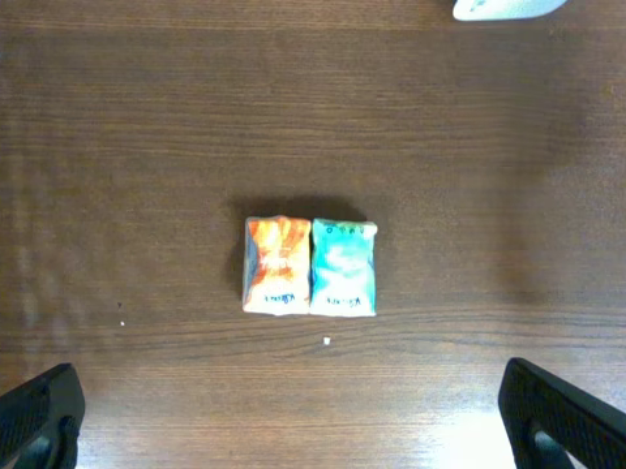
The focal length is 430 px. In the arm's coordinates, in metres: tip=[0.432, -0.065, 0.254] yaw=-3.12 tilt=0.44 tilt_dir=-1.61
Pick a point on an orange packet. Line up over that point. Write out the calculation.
Orange packet: at (277, 249)
Going straight down, the gripper lands at: (284, 273)
Offset right in the image ≈ -0.007 m
Offset up in the image ≈ 0.019 m
Image right, in the arm's axes = (cos(yaw), sin(yaw)) = (cos(-3.12), sin(-3.12)) = (-1.000, -0.022)
Image up, in the arm's axes = (-sin(yaw), cos(yaw)) = (0.022, -1.000)
Move = offset right × image right + offset up × image up = -0.007 × (-1.000, -0.022) + 0.019 × (0.022, -1.000) = (0.007, -0.019) m
Target = tip + move = (0.432, -0.065) + (0.007, -0.019) = (0.439, -0.084) m
Distance to move = √(0.007² + (-0.019)²) = 0.02025 m
Lined up to begin with (within 0.02 m)? 0.02025 ≥ 0.02, so no
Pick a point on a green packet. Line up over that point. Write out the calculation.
Green packet: at (343, 239)
Going straight down, the gripper lands at: (284, 273)
Offset right in the image ≈ 0.045 m
Offset up in the image ≈ 0.028 m
Image right, in the arm's axes = (cos(yaw), sin(yaw)) = (cos(-3.12), sin(-3.12)) = (-1.000, -0.022)
Image up, in the arm's axes = (-sin(yaw), cos(yaw)) = (0.022, -1.000)
Move = offset right × image right + offset up × image up = 0.045 × (-1.000, -0.022) + 0.028 × (0.022, -1.000) = (-0.044, -0.029) m
Target = tip + move = (0.432, -0.065) + (-0.044, -0.029) = (0.388, -0.094) m
Distance to move = √((-0.044)² + (-0.029)²) = 0.053 m
Lined up to begin with (within 0.02 m)? 0.053 ≥ 0.02, so no
